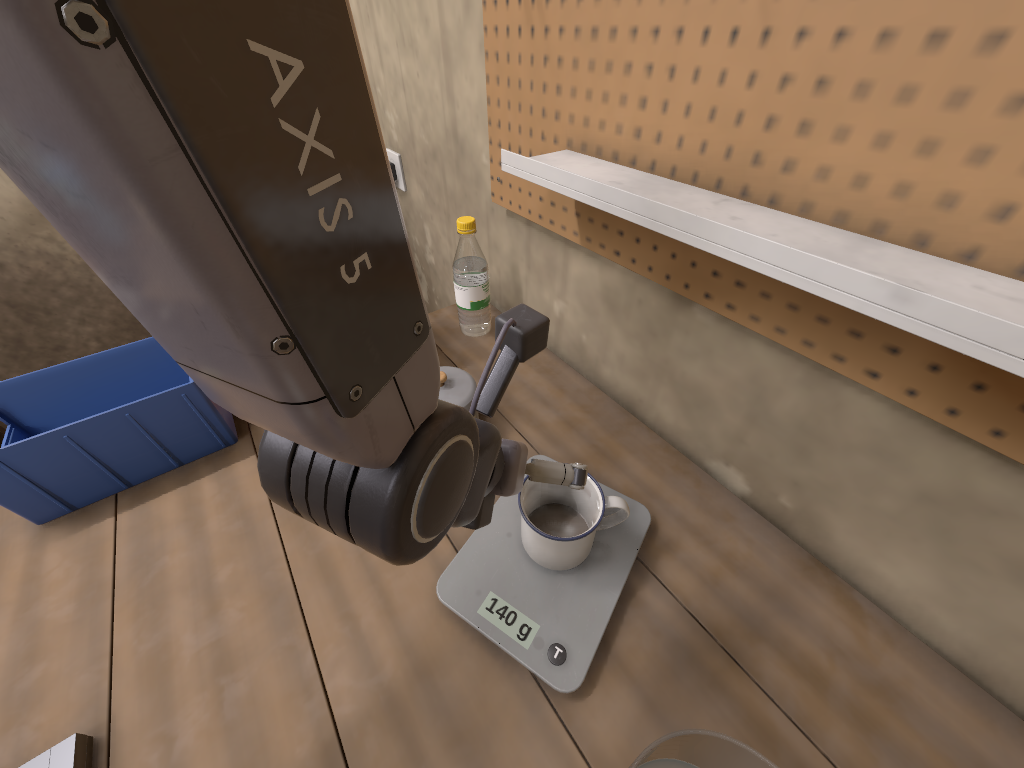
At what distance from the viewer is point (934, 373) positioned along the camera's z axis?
28.9 centimetres

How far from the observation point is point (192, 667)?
386 millimetres

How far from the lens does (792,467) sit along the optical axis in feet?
1.436

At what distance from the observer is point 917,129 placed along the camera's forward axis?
0.816 ft

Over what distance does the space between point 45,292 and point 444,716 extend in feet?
6.237

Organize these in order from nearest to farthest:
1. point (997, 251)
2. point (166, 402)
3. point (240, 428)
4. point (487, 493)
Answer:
point (487, 493) < point (997, 251) < point (166, 402) < point (240, 428)

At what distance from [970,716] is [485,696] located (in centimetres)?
42.9

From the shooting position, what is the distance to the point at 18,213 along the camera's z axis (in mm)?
1213

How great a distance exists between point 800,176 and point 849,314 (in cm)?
11.5

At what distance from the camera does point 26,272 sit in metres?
1.290

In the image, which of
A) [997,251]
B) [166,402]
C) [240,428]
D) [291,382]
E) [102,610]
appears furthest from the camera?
[240,428]

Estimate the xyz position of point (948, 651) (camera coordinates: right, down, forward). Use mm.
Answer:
(418, 256, 381)

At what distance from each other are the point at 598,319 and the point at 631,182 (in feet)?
0.776

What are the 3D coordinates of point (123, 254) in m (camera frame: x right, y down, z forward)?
(-0.064, -0.021, 0.066)

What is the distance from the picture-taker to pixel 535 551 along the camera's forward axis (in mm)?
418

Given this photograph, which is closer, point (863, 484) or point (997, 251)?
point (997, 251)

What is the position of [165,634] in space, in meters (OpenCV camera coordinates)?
(-0.354, 0.256, 0.407)

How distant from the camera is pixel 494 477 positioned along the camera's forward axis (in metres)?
0.213

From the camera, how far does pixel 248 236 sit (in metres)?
0.060

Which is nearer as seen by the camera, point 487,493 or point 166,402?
point 487,493

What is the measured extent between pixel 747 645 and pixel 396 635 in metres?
0.349

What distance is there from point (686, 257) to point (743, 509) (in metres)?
0.321

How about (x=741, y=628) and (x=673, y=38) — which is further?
(x=741, y=628)
